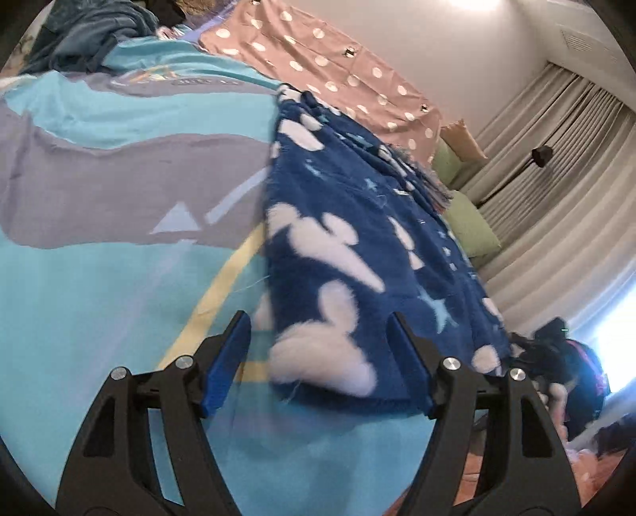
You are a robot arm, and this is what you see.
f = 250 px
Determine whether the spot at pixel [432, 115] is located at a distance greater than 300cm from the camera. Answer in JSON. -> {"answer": false}
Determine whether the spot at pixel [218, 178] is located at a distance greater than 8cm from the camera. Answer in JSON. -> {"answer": true}
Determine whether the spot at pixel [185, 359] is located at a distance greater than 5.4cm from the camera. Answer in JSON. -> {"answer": true}
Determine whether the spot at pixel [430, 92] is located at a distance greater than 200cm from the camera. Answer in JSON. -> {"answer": false}
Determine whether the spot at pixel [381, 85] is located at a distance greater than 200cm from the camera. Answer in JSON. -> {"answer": false}
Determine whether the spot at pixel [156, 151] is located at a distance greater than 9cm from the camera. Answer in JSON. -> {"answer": true}
